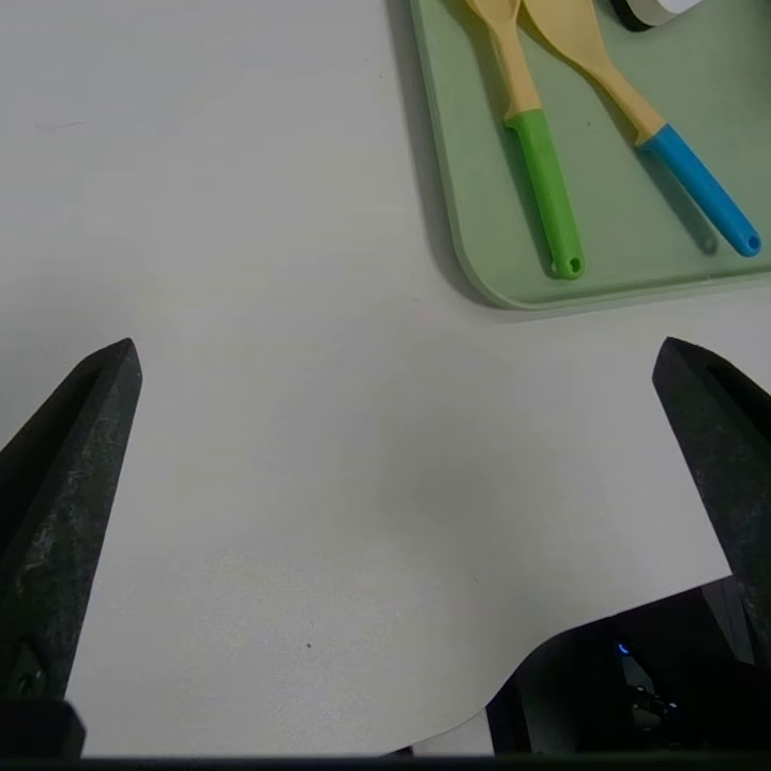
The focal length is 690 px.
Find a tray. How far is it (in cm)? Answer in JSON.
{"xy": [730, 71], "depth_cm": 36.1}
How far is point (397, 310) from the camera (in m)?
0.295
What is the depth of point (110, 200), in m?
0.263
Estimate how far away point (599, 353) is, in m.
0.324
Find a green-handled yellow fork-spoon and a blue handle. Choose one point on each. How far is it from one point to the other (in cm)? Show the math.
Green-handled yellow fork-spoon: pixel (526, 119), depth: about 30.4 cm
Blue handle: pixel (664, 146), depth: about 32.8 cm
Offset across the image: about 7.3 cm
Depth offset = 32.8 - 30.4 = 2.4 cm
Total distance = sqrt(offset across the image^2 + depth offset^2) = sqrt(7.3^2 + 2.4^2) = 7.7 cm
